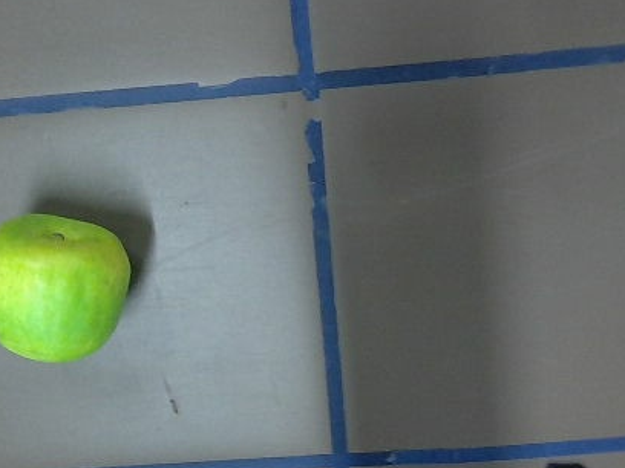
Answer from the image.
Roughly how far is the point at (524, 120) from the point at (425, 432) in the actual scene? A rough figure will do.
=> 0.20m
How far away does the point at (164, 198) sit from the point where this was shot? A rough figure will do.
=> 0.42m
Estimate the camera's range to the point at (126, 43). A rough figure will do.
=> 0.40m
